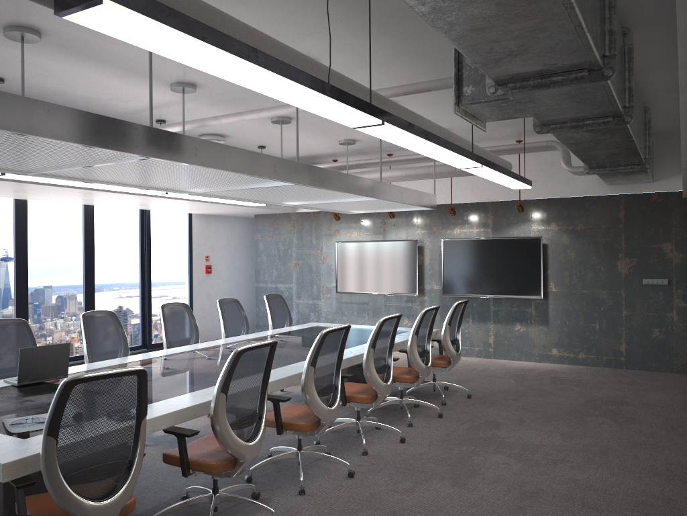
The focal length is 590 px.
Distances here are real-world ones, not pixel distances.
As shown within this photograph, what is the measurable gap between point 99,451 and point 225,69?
73.8 inches

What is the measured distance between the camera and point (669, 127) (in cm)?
798

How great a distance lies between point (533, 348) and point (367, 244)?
10.8 feet

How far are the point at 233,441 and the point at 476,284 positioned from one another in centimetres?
674

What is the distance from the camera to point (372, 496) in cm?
413

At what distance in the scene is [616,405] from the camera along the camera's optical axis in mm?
6561

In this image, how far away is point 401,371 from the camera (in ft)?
20.6

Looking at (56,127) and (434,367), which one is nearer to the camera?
(56,127)

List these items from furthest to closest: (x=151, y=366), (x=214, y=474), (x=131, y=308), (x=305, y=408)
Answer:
(x=131, y=308) → (x=151, y=366) → (x=305, y=408) → (x=214, y=474)

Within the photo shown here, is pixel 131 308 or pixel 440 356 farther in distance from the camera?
pixel 131 308

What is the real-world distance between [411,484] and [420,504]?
346 millimetres

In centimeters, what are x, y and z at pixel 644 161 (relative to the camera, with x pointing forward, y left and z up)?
(655, -331, 106)

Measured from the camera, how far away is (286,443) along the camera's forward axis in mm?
5342

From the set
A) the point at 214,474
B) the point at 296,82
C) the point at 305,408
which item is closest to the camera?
the point at 296,82

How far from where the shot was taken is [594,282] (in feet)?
29.0

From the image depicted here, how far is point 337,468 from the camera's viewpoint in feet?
15.4

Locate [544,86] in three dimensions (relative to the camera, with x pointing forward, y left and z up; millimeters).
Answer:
(3411, -1152, 983)

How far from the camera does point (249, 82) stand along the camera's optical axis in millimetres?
2690

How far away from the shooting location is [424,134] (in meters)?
4.12

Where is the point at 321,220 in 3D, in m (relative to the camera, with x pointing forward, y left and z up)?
(11.19, 0.41, 0.71)

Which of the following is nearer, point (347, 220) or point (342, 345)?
point (342, 345)

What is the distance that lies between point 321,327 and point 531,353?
3591mm

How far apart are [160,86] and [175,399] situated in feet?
10.9
